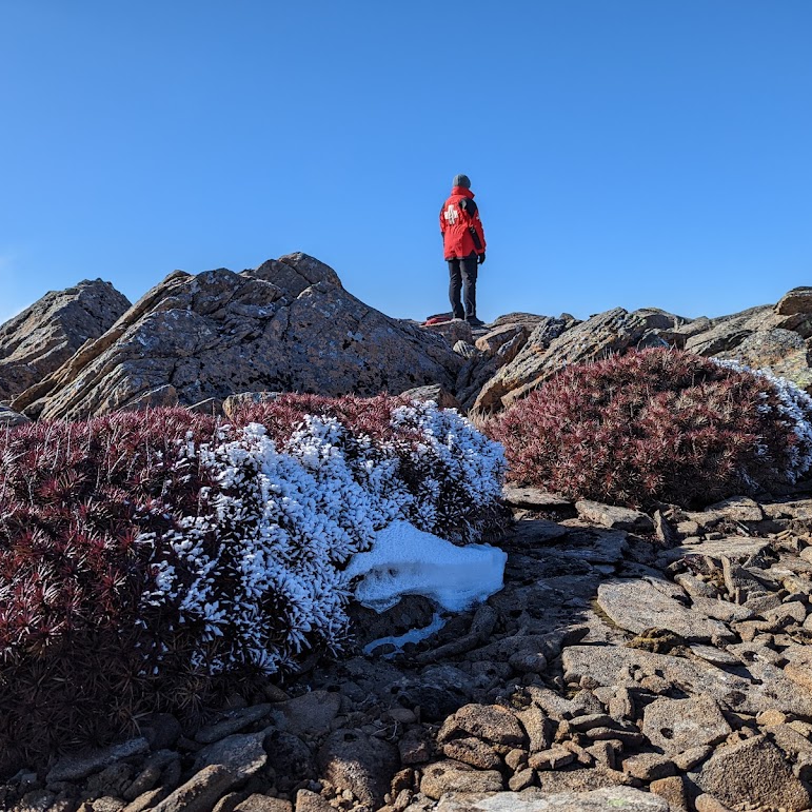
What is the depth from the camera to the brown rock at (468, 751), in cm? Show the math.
Edge pixels: (443, 744), (501, 766)
Actual size across the line of sight ≈ 28.7 cm
Apparent size = √((501 - 443)² + (766 - 744)²) = 62 px
Focal length ≈ 730 px
Distance from the camera = focal length × actual size / apparent size = 730 × 28.7 / 62 = 337.9 cm
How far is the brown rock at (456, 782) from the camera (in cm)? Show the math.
Edge pixels: (419, 786), (501, 775)
Actual size across the line of sight ≈ 36.4 cm
Apparent size = √((501 - 419)² + (786 - 775)²) = 83 px
Distance from the camera = focal length × actual size / apparent size = 730 × 36.4 / 83 = 320.1 cm
